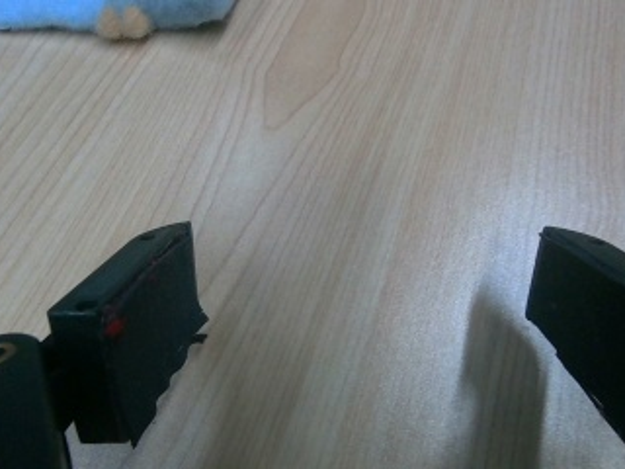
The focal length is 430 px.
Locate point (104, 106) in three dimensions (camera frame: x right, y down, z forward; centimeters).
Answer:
(-6.9, -4.2, 14.2)

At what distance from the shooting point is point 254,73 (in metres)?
0.15

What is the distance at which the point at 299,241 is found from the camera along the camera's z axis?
0.383ft

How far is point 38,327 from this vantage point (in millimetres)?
109

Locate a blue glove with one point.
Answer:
(86,10)

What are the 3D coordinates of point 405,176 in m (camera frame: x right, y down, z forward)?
(0.027, -0.017, 0.125)

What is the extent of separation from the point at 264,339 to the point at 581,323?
0.225 ft

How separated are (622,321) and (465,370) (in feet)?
0.13

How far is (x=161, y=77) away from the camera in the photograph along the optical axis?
14.7 centimetres

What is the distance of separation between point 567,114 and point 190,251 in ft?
0.40

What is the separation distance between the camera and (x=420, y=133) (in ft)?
0.43

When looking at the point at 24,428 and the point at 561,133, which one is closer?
the point at 24,428

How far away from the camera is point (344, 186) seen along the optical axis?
12.4 centimetres

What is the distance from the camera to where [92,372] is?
65 mm

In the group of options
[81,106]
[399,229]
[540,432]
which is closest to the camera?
[540,432]

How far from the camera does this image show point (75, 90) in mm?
146

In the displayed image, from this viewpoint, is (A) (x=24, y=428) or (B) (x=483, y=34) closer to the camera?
(A) (x=24, y=428)

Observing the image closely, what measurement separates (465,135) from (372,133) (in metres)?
0.03
